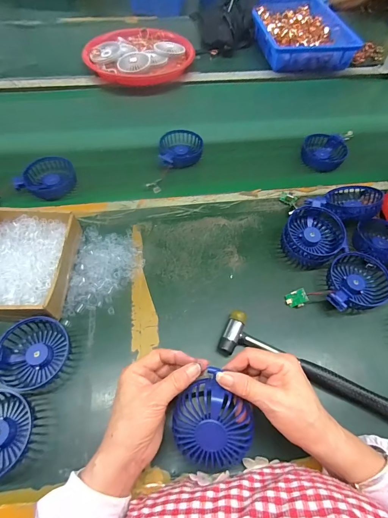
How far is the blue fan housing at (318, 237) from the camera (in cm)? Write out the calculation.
Edge pixels: (280, 240), (347, 240)
True size ≈ 11.1 cm
Size in the image = 347 - 280 = 67 px
Focal length ≈ 290 px
Depth = focal length * true size / size in the image = 290 * 11.1 / 67 = 48.0 cm
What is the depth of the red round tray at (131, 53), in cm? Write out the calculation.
Edge pixels: (81, 56), (195, 56)
True size ≈ 30.6 cm
Size in the image = 195 - 81 = 114 px
Depth = focal length * true size / size in the image = 290 * 30.6 / 114 = 77.8 cm
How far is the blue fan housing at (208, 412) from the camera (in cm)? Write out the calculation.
Edge pixels: (212, 366), (212, 469)
True size ≈ 11.1 cm
Size in the image = 469 - 366 = 103 px
Depth = focal length * true size / size in the image = 290 * 11.1 / 103 = 31.3 cm
